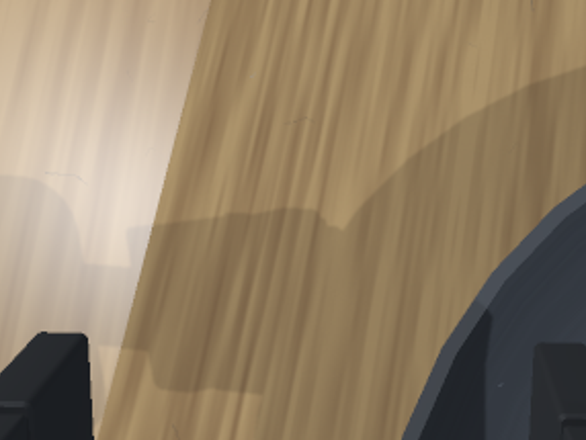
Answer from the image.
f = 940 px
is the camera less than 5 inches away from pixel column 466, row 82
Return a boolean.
false
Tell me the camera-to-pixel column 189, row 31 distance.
11.3 inches
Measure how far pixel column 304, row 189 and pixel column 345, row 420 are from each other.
2.4 inches
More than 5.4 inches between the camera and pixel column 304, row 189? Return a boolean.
true
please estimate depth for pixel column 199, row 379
9.7 inches
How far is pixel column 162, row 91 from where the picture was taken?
11.1 inches
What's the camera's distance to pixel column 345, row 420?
9.1 inches
